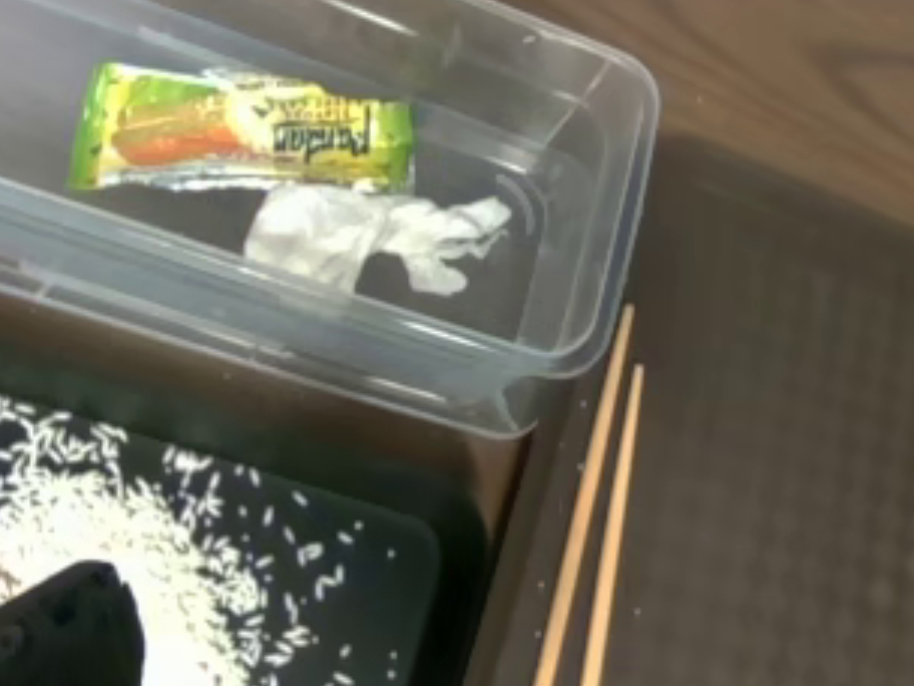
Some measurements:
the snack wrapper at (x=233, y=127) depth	41.0 cm
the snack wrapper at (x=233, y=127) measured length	13.1 cm
